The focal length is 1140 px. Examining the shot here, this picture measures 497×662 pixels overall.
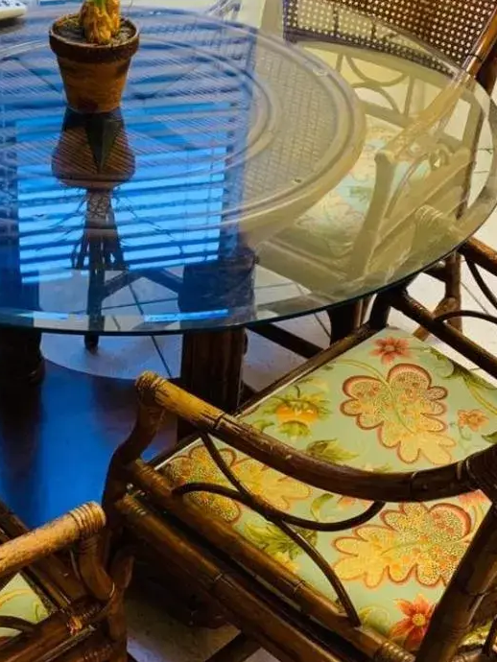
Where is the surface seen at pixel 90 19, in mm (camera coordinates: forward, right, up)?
(1504, -212, 419)

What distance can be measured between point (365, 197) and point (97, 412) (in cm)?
76

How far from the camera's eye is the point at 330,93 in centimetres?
174

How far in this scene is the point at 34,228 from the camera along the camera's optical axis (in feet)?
4.47

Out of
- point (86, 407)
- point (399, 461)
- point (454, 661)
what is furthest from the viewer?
point (86, 407)

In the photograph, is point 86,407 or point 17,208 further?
point 86,407

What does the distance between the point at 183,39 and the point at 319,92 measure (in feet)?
0.92

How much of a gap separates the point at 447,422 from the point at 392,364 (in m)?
0.12

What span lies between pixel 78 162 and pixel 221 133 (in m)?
0.22

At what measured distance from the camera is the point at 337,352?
5.29 ft

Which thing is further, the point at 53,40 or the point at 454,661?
the point at 53,40

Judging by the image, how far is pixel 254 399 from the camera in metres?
1.52

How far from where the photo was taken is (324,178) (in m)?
1.53

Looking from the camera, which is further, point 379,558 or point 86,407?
point 86,407

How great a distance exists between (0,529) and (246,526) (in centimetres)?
29

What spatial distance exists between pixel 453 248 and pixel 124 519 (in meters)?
0.52

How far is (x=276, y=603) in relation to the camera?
1.31m

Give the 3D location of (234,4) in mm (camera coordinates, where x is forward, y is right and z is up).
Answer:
(2035, -25, 589)

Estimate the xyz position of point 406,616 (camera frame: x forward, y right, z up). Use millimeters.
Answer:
(1259, 167, -305)

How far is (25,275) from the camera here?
1.29 metres

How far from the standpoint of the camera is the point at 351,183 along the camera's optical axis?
1539 millimetres

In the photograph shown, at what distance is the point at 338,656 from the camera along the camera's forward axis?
4.13 feet

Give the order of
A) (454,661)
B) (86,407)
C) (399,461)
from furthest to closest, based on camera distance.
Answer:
(86,407)
(399,461)
(454,661)
